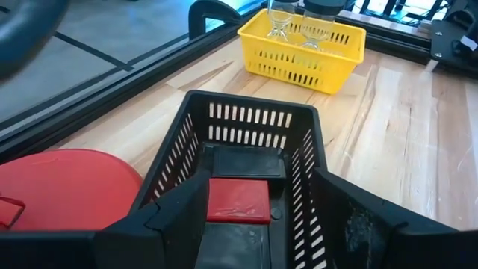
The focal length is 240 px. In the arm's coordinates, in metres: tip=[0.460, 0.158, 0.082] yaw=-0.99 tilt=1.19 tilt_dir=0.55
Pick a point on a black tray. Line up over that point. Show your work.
Black tray: pixel (254, 101)
Spot straight below the gripper: (249, 248)
Offset right in the image ≈ 0.004 m
Offset up in the image ≈ 0.108 m
Image right, in the arm's axes = (cos(yaw), sin(yaw)) = (cos(-0.99), sin(-0.99)) = (0.549, -0.836)
Image up, in the arm's axes = (-sin(yaw), cos(yaw)) = (0.836, 0.549)
Move = offset right · image right + offset up · image up = 0.004 · (0.549, -0.836) + 0.108 · (0.836, 0.549) = (0.092, 0.056) m
New position = tip + move = (0.460, 0.158) + (0.092, 0.056) = (0.552, 0.214) m
Distance to move = √(0.092² + 0.056²) = 0.108 m
Lined up before the move (within 0.02 m)? 0.108 ≥ 0.02, so no
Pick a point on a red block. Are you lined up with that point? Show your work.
Red block: pixel (238, 201)
Spot straight below the gripper: (249, 248)
Offset right in the image ≈ -0.007 m
Offset up in the image ≈ 0.032 m
Image right, in the arm's axes = (cos(yaw), sin(yaw)) = (cos(-0.99), sin(-0.99)) = (0.549, -0.836)
Image up, in the arm's axes = (-sin(yaw), cos(yaw)) = (0.836, 0.549)
Move = offset right · image right + offset up · image up = -0.007 · (0.549, -0.836) + 0.032 · (0.836, 0.549) = (0.023, 0.023) m
New position = tip + move = (0.460, 0.158) + (0.023, 0.023) = (0.483, 0.181) m
Distance to move = √(0.023² + 0.023²) = 0.033 m
Lined up (within 0.02 m)? 0.033 ≥ 0.02, so no
